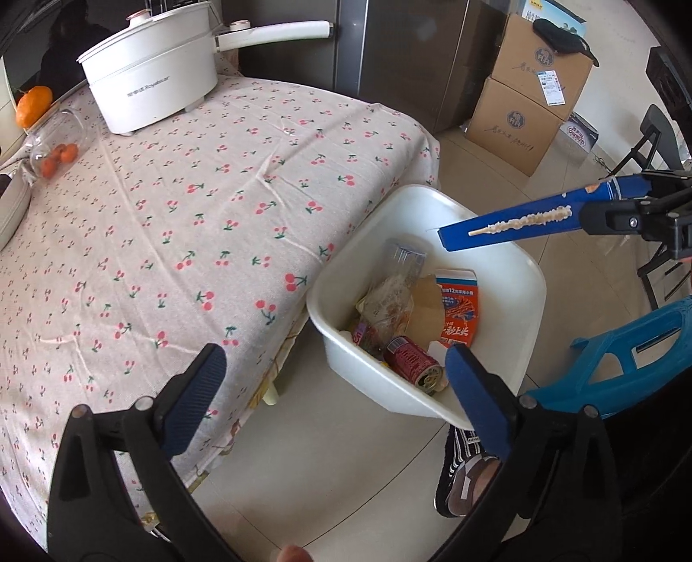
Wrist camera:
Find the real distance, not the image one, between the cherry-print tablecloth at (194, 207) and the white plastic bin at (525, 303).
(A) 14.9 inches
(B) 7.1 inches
A
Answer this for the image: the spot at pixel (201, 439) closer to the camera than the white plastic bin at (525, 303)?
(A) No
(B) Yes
B
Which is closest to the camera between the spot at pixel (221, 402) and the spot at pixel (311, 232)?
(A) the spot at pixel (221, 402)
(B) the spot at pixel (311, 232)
A
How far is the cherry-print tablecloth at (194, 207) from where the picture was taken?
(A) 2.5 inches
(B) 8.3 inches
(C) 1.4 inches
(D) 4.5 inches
B
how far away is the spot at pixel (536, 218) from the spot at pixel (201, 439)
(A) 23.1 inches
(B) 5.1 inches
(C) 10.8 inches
C
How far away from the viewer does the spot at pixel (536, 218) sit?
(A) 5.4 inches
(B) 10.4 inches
A
